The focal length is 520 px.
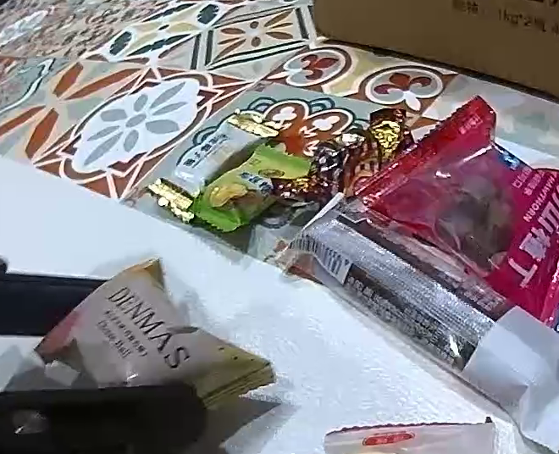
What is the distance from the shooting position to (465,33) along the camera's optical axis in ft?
0.721

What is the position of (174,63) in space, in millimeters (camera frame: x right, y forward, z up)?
(-67, 306, 100)

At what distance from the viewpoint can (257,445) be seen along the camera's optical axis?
0.426 ft

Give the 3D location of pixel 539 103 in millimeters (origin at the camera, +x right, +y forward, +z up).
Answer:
(113, 213, 61)

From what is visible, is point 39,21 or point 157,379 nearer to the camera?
point 157,379

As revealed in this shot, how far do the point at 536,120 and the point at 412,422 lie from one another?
0.148 metres

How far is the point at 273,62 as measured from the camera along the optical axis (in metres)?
0.279

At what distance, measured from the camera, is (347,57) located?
0.267 m

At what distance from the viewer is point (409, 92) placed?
0.233 meters

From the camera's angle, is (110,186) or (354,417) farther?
(110,186)

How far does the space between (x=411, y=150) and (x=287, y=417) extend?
91 millimetres

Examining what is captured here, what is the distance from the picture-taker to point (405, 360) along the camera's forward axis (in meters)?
0.137

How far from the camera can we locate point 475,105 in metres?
0.164

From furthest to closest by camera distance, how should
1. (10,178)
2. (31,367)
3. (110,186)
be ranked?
(10,178), (110,186), (31,367)

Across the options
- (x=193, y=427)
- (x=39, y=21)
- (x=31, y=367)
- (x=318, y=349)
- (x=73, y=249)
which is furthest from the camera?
(x=39, y=21)

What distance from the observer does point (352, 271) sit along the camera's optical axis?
0.480ft

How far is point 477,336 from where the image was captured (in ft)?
0.395

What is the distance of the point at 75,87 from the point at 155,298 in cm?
24.3

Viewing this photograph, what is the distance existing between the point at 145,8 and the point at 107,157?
0.225 meters

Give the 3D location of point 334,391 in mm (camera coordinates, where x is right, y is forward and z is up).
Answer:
(14, 135, -44)

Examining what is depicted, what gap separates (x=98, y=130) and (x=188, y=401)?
7.65 inches

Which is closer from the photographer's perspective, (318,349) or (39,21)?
(318,349)
